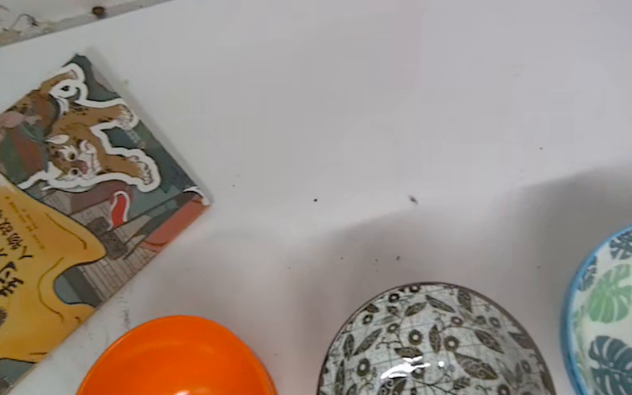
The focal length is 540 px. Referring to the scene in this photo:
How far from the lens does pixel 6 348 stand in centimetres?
37.9

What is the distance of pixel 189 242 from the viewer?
0.395m

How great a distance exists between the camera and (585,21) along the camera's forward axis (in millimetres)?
415

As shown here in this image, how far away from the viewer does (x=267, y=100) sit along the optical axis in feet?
1.405

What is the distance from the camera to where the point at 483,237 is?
0.366 metres

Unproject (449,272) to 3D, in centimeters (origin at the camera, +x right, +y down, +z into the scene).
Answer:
(9.0, 4.6, 36.1)

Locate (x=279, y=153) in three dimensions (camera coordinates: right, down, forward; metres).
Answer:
(-0.027, -0.032, 0.411)

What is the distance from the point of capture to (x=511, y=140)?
15.29 inches

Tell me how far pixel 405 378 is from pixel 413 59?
9.05 inches

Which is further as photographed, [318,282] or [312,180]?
[312,180]

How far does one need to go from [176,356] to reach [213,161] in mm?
152

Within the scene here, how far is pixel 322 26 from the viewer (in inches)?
17.58

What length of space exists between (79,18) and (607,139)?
0.464 metres

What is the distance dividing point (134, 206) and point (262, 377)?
7.22 inches

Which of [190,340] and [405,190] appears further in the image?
[405,190]

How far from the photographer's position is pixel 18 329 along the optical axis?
0.382 meters

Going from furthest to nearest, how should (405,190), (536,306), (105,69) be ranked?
(105,69) > (405,190) > (536,306)

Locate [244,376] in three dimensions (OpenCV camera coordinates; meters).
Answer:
(-0.038, 0.090, 0.298)

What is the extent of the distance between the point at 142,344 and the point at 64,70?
0.815 feet

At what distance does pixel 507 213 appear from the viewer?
370 mm

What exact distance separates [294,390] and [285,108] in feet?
0.640

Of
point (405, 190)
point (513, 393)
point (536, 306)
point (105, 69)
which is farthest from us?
point (105, 69)

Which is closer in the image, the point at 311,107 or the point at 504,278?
the point at 504,278
